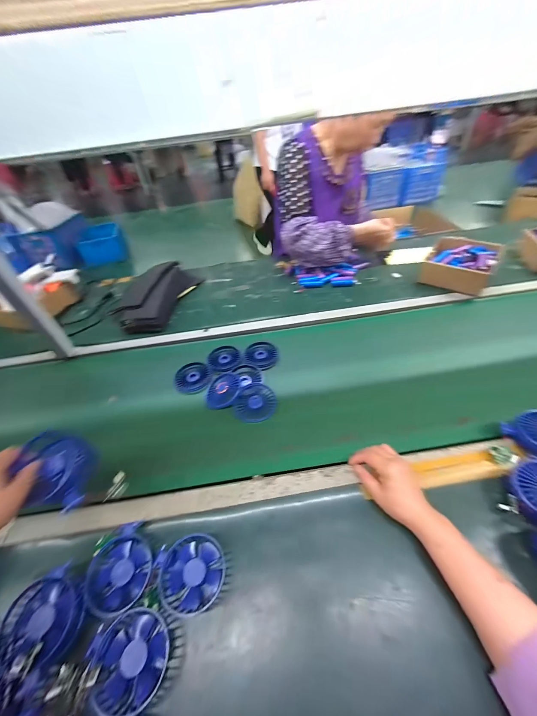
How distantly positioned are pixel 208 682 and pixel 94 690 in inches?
5.33

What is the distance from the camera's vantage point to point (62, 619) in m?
0.362

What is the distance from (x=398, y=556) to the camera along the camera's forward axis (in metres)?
0.389

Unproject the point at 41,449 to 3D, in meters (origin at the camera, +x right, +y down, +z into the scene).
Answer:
(-0.340, 0.136, 0.405)

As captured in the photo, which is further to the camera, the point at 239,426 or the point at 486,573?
the point at 239,426

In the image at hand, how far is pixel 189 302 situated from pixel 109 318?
316 millimetres

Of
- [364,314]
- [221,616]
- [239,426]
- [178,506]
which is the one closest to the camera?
[221,616]

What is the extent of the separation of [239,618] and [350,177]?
1198 millimetres

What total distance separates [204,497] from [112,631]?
191 millimetres

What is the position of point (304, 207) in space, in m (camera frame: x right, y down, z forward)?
(0.113, -0.475, 0.854)

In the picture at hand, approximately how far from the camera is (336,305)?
2.743ft

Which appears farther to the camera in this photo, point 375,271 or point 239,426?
point 375,271

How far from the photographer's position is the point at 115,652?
0.353m

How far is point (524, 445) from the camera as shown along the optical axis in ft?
1.493

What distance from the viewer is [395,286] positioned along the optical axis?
849mm

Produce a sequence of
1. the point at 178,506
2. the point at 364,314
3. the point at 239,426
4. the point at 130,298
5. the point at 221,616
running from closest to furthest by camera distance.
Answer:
the point at 221,616 < the point at 178,506 < the point at 239,426 < the point at 364,314 < the point at 130,298

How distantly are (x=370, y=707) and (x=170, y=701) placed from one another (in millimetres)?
239

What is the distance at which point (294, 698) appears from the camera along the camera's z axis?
327 mm

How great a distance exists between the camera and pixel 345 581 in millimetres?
393

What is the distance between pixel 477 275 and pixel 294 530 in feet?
2.619

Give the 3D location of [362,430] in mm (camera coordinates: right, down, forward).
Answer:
(242, 187, 700)

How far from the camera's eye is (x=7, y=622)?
0.361 metres

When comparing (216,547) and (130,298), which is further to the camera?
(130,298)
